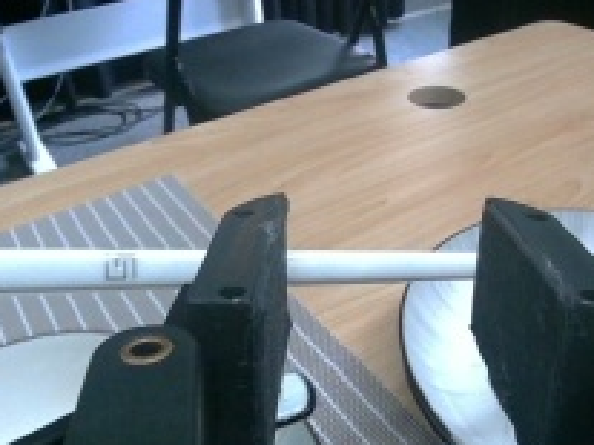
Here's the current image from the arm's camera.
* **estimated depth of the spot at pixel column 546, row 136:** 18.5 in
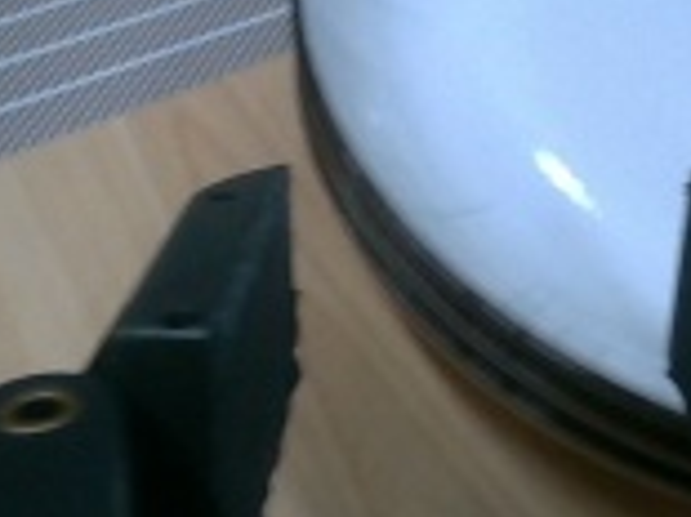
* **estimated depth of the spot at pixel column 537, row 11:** 8.1 in
